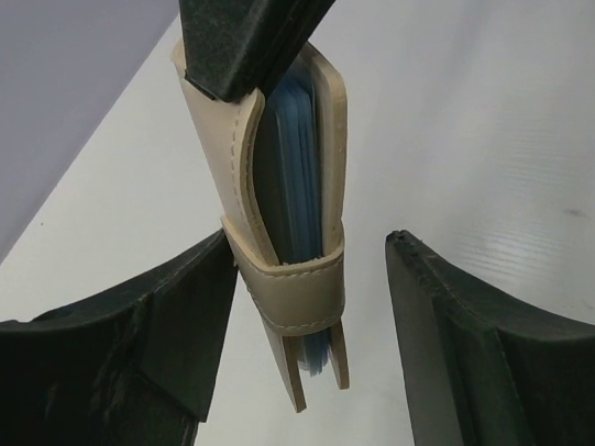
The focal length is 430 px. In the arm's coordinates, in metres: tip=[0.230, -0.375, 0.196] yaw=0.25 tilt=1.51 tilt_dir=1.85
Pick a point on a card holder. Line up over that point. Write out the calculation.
Card holder: at (297, 297)
Where the gripper would land: (428, 361)
Gap right in the picture ≈ 0.012 m (measured in the arm's xy plane; from this camera angle, the point appears left of the landing spot)
Gap up in the picture ≈ -0.032 m (measured in the arm's xy plane; from this camera angle, the point appears above the landing spot)
Picture right, in the arm's axes = (cos(yaw), sin(yaw)) = (cos(0.25), sin(0.25)) = (0.969, 0.247)
Picture up, in the arm's axes = (-sin(yaw), cos(yaw)) = (-0.247, 0.969)
Move = gap right × picture right + gap up × picture up = 0.012 × (0.969, 0.247) + (-0.032) × (-0.247, 0.969) = (0.020, -0.028) m
Target = tip + move = (0.230, -0.375) + (0.020, -0.028) = (0.250, -0.403) m
Distance to move = √(0.020² + (-0.028)²) = 0.034 m
Lined up before moving (within 0.02 m)? 0.034 ≥ 0.02, so no
